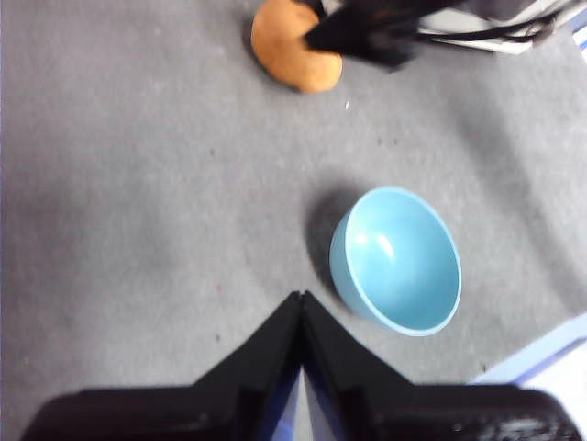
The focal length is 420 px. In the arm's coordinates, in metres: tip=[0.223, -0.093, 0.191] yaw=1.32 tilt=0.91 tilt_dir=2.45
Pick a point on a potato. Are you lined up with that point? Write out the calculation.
Potato: pixel (293, 50)
Spot straight below the gripper: (168, 375)
Gap right in the image: about 0.065 m
Gap up in the image: about 0.269 m
Image right, in the arm's axes = (cos(yaw), sin(yaw)) = (cos(1.32), sin(1.32)) = (0.248, 0.969)
Image up, in the arm's axes = (-sin(yaw), cos(yaw)) = (-0.969, 0.248)
Move = gap right * image right + gap up * image up = 0.065 * (0.248, 0.969) + 0.269 * (-0.969, 0.248) = (-0.245, 0.130) m
New position = tip + move = (0.223, -0.093) + (-0.245, 0.130) = (-0.022, 0.037) m
Length of the move = sqrt((-0.245)^2 + 0.130^2) = 0.277 m
Lined up (within 0.02 m)? 0.277 >= 0.02, so no
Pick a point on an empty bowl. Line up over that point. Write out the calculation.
Empty bowl: pixel (399, 262)
Spot straight below the gripper: (168, 375)
Gap right in the image: about 0.193 m
Gap up in the image: about 0.102 m
Image right, in the arm's axes = (cos(yaw), sin(yaw)) = (cos(1.32), sin(1.32)) = (0.248, 0.969)
Image up, in the arm's axes = (-sin(yaw), cos(yaw)) = (-0.969, 0.248)
Move = gap right * image right + gap up * image up = 0.193 * (0.248, 0.969) + 0.102 * (-0.969, 0.248) = (-0.051, 0.212) m
New position = tip + move = (0.223, -0.093) + (-0.051, 0.212) = (0.172, 0.119) m
Length of the move = sqrt((-0.051)^2 + 0.212^2) = 0.218 m
Already lined up (within 0.02 m)? 0.218 >= 0.02, so no
